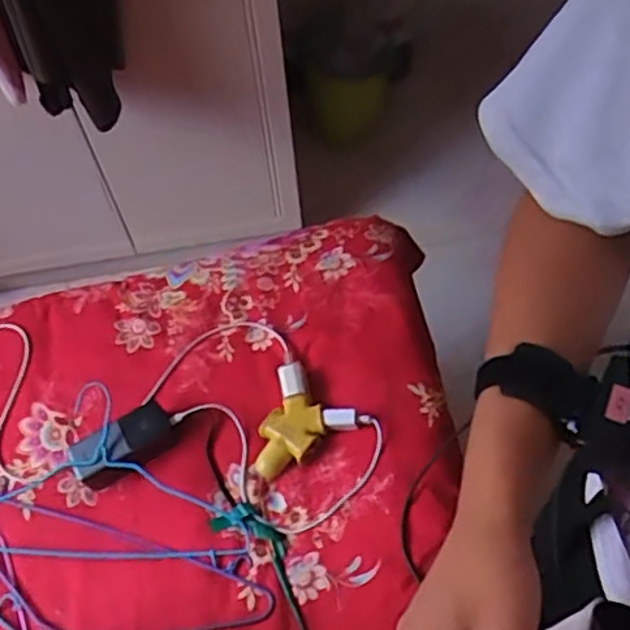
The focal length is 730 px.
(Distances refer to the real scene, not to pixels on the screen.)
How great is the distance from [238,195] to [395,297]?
0.781 m

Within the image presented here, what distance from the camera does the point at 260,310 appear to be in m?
1.007

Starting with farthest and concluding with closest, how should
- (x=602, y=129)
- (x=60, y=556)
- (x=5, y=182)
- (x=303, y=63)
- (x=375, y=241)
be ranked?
(x=303, y=63), (x=5, y=182), (x=375, y=241), (x=60, y=556), (x=602, y=129)

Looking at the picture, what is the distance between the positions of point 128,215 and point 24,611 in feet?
3.090

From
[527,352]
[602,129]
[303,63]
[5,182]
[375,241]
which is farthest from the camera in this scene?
[303,63]

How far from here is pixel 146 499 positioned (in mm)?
897

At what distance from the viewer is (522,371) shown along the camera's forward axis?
0.437 m

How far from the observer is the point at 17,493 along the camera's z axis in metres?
0.920

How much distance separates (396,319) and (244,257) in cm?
24.4

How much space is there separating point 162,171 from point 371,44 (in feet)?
2.088

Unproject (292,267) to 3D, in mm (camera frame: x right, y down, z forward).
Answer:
(-32, -68, 1039)

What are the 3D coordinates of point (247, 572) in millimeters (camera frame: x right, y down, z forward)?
(-79, 302, 849)

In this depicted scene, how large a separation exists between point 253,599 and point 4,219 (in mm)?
1080

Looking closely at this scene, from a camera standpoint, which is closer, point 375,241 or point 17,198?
point 375,241

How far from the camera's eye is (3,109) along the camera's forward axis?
1314 millimetres

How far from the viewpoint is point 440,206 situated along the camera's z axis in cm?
175.6

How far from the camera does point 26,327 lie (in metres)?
1.018

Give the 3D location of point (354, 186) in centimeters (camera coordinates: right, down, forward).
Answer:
(10.5, -33.9, 193.4)

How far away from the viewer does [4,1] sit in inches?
41.37

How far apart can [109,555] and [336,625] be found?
28.5cm

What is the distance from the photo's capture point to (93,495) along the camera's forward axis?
0.917 m

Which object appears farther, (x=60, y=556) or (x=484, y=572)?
(x=60, y=556)

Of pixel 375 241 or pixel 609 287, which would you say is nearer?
pixel 609 287
